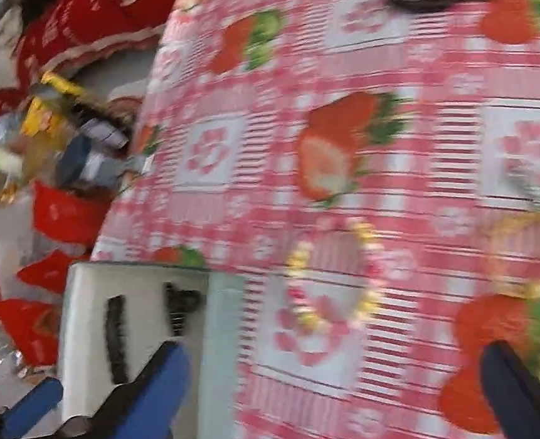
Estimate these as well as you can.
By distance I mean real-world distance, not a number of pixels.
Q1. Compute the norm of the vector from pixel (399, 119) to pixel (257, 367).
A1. Roughly 188 millimeters.

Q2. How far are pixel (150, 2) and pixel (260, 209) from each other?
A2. Roughly 1259 millimeters.

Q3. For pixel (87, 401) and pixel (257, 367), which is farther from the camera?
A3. Pixel (87, 401).

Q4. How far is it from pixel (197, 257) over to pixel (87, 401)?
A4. Roughly 212 millimeters.

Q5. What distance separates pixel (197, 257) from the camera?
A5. Roughly 300 millimeters.

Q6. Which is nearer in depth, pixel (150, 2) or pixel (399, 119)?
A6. Pixel (399, 119).

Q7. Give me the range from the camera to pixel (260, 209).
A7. Roughly 278 millimeters.

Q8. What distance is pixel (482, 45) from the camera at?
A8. Roughly 214 millimeters.

